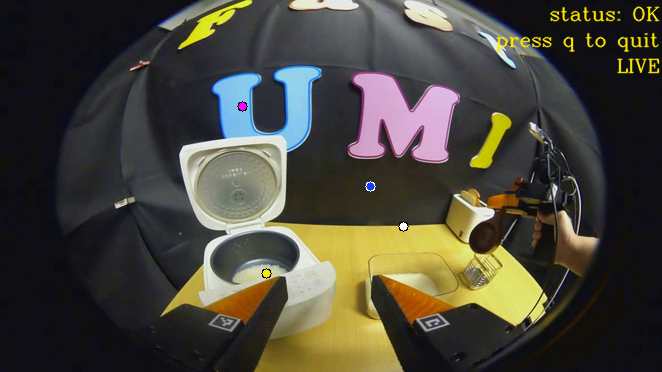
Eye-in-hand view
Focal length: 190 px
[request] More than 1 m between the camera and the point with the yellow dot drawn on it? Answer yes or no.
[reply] No
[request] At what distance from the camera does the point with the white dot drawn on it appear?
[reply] 0.731 m
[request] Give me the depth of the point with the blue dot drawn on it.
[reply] 0.622 m
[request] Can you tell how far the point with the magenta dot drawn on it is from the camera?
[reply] 0.460 m
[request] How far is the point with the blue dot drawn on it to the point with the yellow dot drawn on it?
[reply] 0.449 m
